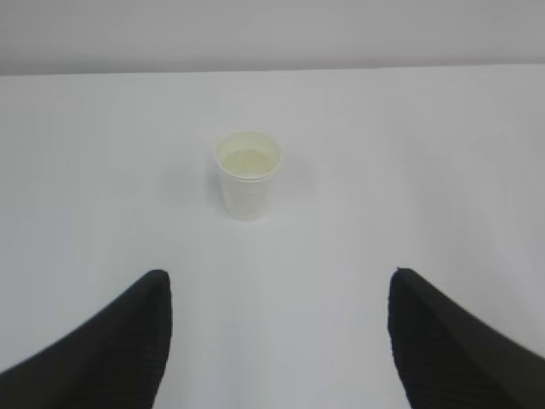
**Question:** The paper cup less wide than 8 centimeters? Write 1 for yes and 0 for no.
**Answer:** 1

**Question:** Work out how long the paper cup is. (Unit: cm)
**Answer:** 9.8 centimeters

**Question:** What depth does the camera see the paper cup at, in cm?
**Answer:** 45.4 centimeters

